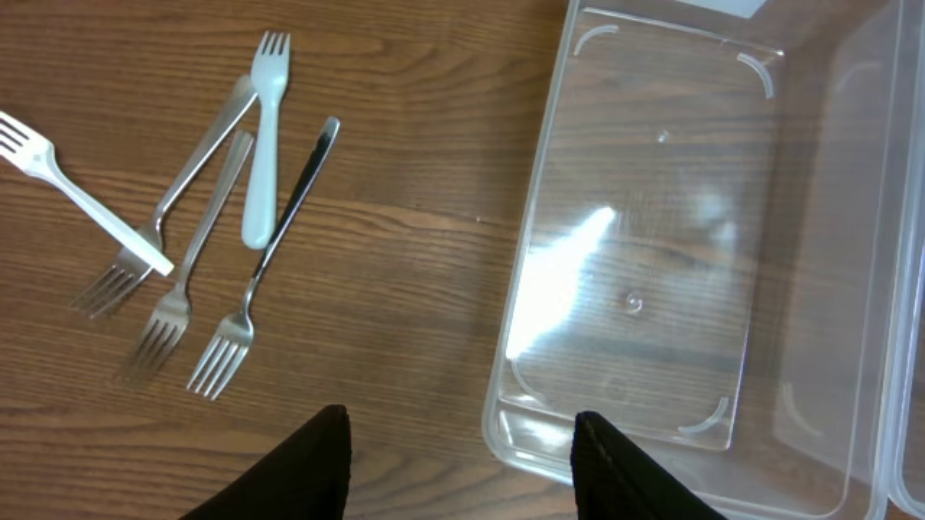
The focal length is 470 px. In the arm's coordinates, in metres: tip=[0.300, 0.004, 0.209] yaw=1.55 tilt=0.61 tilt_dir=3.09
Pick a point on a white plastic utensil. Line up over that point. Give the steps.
White plastic utensil: at (270, 58)
Where the gripper would land: (454, 361)
Error right in the picture: about -0.131 m
Error up in the picture: about 0.207 m
Picture right, in the arm's axes = (cos(yaw), sin(yaw)) = (cos(1.55), sin(1.55)) = (0.021, 1.000)
Picture up, in the arm's axes = (-sin(yaw), cos(yaw)) = (-1.000, 0.021)
Move = error right * picture right + error up * picture up = -0.131 * (0.021, 1.000) + 0.207 * (-1.000, 0.021) = (-0.210, -0.127) m
Target = tip + move = (0.300, 0.004) + (-0.210, -0.127) = (0.090, -0.123) m
Distance to move = sqrt((-0.210)^2 + (-0.127)^2) = 0.245 m
Lined up before the move (within 0.02 m)? 0.245 >= 0.02, so no
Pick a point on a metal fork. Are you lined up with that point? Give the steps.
Metal fork: at (233, 340)
Where the gripper would land: (454, 361)
Error right in the picture: about -0.146 m
Error up in the picture: about 0.012 m
Picture right, in the arm's axes = (cos(yaw), sin(yaw)) = (cos(1.55), sin(1.55)) = (0.021, 1.000)
Picture up, in the arm's axes = (-sin(yaw), cos(yaw)) = (-1.000, 0.021)
Move = error right * picture right + error up * picture up = -0.146 * (0.021, 1.000) + 0.012 * (-1.000, 0.021) = (-0.015, -0.146) m
Target = tip + move = (0.300, 0.004) + (-0.015, -0.146) = (0.285, -0.142) m
Distance to move = sqrt((-0.015)^2 + (-0.146)^2) = 0.147 m
Lined up (within 0.02 m)? 0.147 >= 0.02, so no
